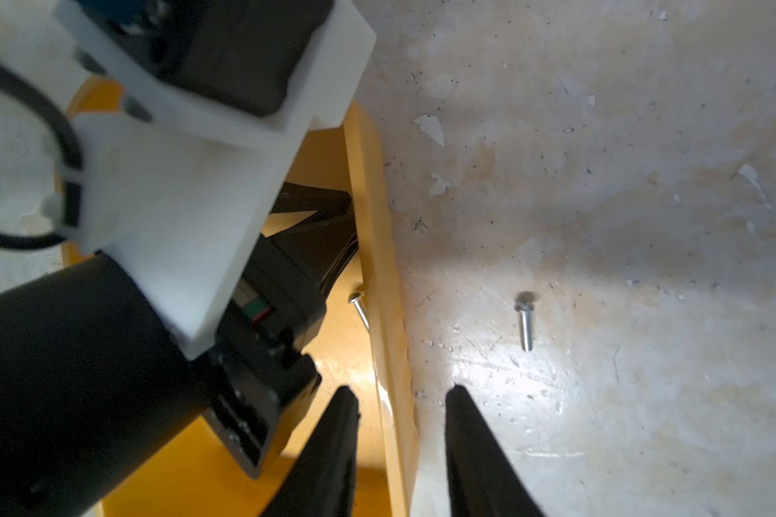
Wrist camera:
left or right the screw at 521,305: right
